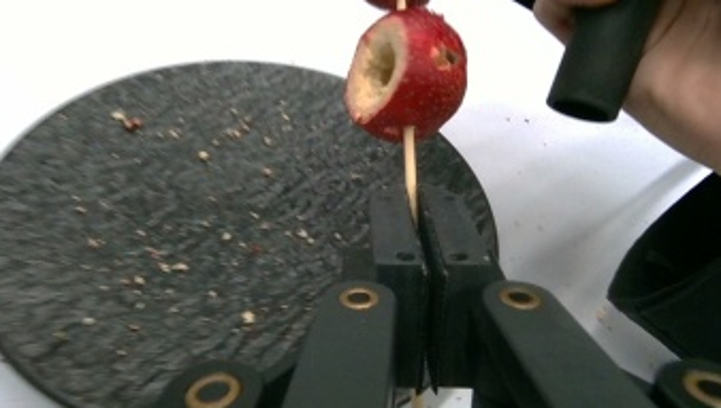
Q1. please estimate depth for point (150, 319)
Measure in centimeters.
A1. 16.0 cm

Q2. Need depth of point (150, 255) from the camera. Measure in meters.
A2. 0.181 m

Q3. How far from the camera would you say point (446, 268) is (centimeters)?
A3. 7.7 cm

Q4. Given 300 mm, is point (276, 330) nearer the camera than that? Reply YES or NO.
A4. YES

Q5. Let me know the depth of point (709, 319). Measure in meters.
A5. 0.146 m

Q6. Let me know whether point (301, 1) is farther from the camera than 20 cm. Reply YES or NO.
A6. YES

